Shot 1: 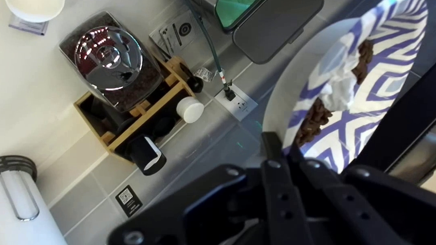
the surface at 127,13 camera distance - 74.1 centimetres
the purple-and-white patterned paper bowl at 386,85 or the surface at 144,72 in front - the purple-and-white patterned paper bowl at 386,85
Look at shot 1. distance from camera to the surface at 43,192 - 87.6 centimetres
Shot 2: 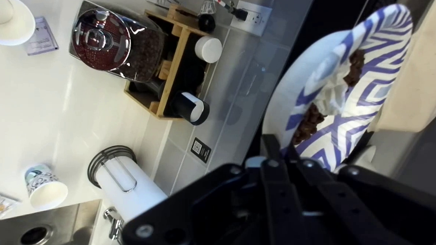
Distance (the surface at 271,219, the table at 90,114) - 83.5 centimetres
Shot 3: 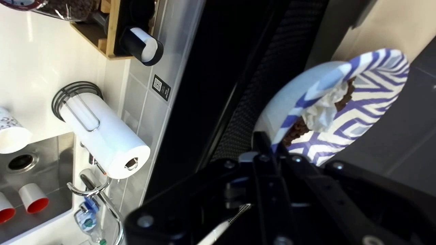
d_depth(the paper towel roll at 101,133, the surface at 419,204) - 64.3 centimetres
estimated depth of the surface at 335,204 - 8.7 centimetres
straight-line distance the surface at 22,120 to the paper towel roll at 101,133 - 27.1 centimetres
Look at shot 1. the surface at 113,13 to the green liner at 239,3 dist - 30.3 centimetres
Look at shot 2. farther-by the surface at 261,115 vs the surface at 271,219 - 61.0 centimetres
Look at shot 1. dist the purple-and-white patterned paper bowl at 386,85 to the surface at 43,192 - 94.3 centimetres
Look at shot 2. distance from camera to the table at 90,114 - 81.6 centimetres
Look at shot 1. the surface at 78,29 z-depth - 63.3 centimetres
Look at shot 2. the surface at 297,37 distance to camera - 61.2 centimetres
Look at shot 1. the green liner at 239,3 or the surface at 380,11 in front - the surface at 380,11
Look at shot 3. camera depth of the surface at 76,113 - 76.9 centimetres
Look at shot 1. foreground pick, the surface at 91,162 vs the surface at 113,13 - the surface at 113,13
